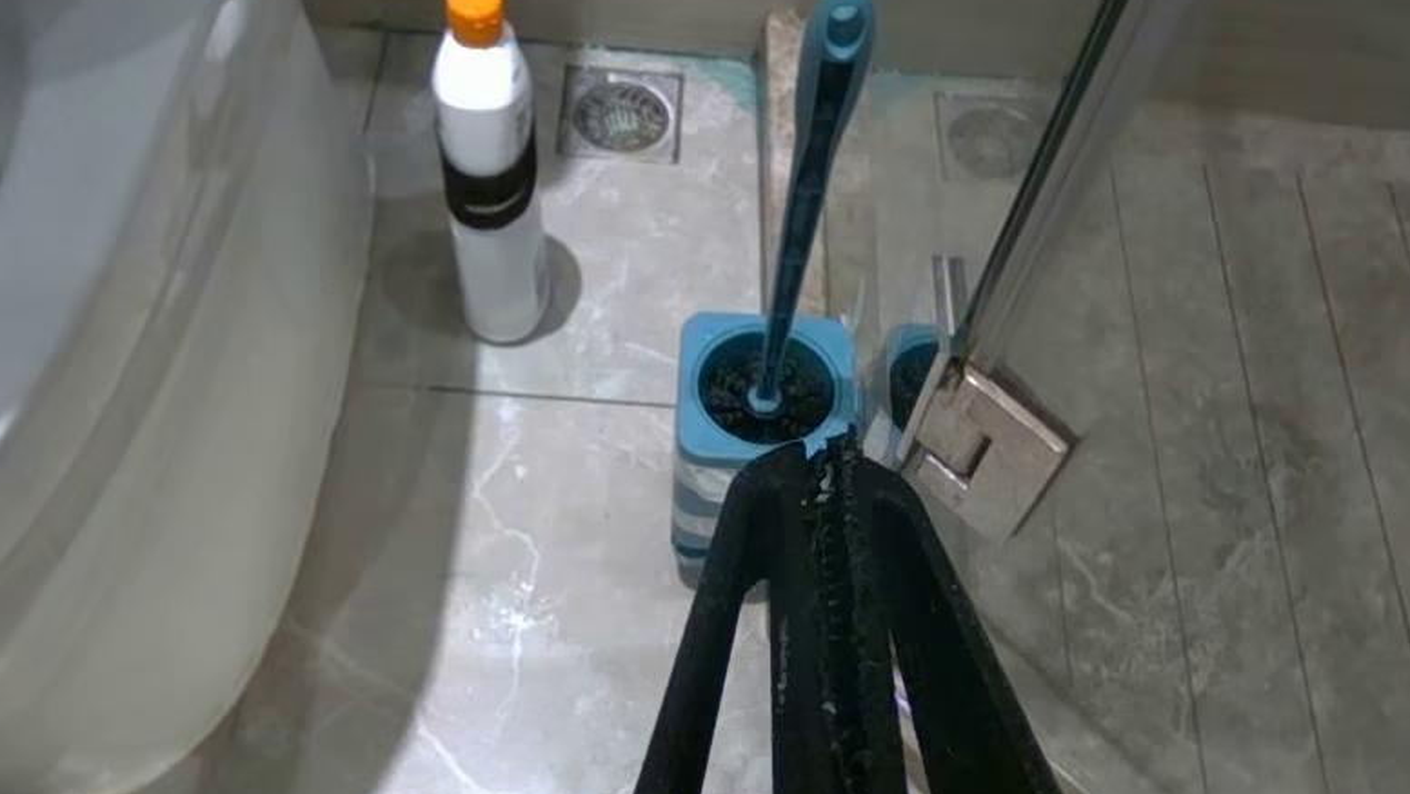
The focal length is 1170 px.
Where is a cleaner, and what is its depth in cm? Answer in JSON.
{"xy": [484, 89], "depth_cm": 65.4}
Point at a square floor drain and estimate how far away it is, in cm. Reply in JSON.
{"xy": [620, 102], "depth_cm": 94.9}
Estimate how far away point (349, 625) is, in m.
0.74
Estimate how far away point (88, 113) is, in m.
0.41
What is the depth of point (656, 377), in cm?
83.8
